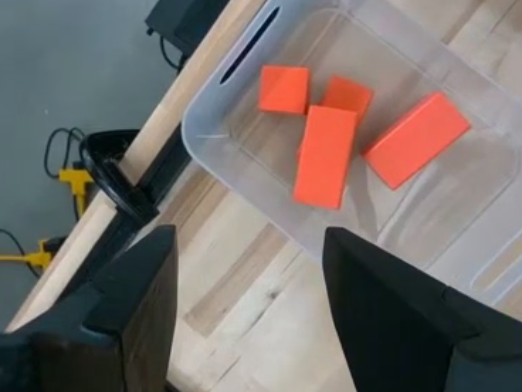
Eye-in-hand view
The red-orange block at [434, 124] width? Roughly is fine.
It measures about 32 mm.
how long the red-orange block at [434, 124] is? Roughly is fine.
About 60 mm, I think.
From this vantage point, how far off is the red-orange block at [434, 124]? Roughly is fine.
Looks like 278 mm.
